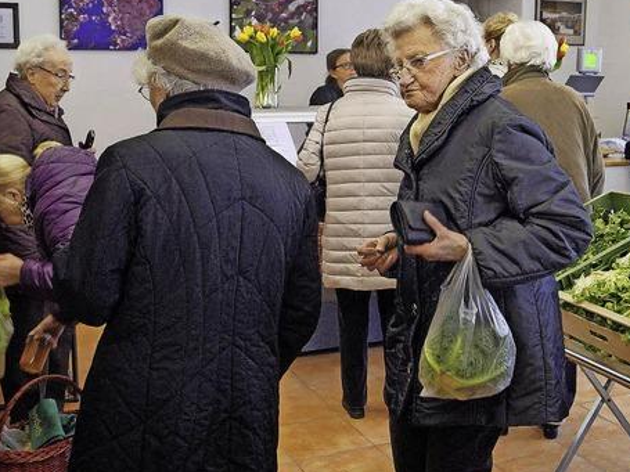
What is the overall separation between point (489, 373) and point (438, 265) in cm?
26

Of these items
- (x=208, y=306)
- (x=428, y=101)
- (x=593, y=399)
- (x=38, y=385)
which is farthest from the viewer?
(x=593, y=399)

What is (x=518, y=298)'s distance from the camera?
1975mm

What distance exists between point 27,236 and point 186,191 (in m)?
1.72

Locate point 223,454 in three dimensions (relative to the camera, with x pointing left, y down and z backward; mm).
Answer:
(176, 421, -1737)

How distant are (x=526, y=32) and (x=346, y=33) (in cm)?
401

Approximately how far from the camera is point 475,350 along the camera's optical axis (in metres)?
1.89

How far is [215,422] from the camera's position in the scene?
171cm

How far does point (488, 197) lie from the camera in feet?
6.30

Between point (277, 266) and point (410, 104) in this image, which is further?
point (410, 104)

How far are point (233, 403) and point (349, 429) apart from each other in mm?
2139

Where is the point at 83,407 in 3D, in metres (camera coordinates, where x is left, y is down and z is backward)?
(0.44, 0.33, -1.72)

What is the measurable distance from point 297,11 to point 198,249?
5656mm

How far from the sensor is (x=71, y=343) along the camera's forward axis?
12.0ft

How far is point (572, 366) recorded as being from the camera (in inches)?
142

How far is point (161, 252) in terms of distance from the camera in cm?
162

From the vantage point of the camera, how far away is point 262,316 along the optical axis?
1721 millimetres

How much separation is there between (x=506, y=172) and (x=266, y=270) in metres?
0.55

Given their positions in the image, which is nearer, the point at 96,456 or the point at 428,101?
the point at 96,456

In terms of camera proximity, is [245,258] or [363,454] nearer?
[245,258]

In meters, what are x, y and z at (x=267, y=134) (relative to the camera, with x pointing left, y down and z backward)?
(0.23, -0.50, -4.42)

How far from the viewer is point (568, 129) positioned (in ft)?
11.2

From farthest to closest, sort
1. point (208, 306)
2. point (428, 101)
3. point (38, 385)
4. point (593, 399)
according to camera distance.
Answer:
point (593, 399), point (38, 385), point (428, 101), point (208, 306)
